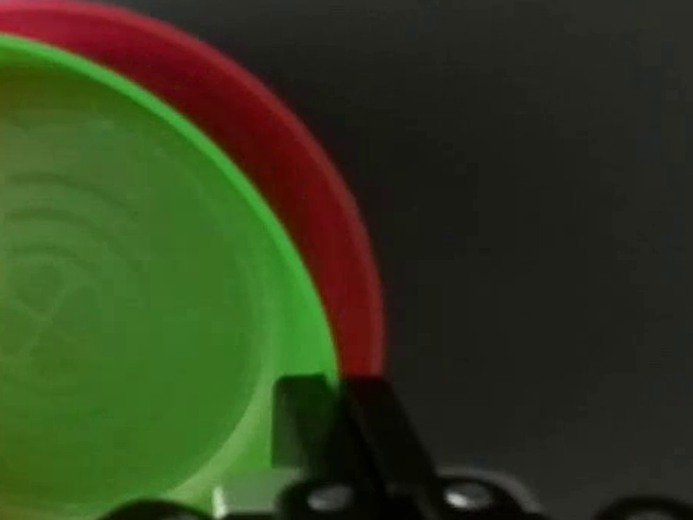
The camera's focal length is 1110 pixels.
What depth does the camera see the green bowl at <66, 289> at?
207 millimeters
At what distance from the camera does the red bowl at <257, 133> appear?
180 millimeters
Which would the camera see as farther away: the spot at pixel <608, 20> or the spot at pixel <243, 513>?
the spot at pixel <608, 20>
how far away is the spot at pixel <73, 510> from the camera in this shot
223 millimeters
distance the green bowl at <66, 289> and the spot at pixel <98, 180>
23 millimeters
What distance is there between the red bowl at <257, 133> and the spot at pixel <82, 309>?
54 millimeters
